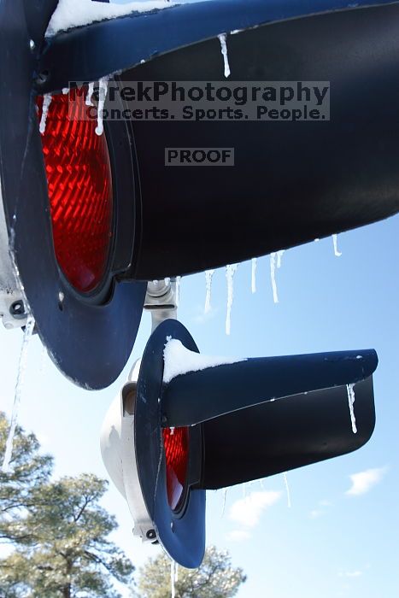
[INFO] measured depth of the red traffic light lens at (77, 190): 109.0 cm.
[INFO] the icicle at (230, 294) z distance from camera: 134.9 cm.
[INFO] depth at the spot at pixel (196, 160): 116.4 cm.
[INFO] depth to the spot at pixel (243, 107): 112.0 cm.
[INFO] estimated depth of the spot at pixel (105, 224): 115.9 cm.
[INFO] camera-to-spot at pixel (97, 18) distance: 101.5 cm.
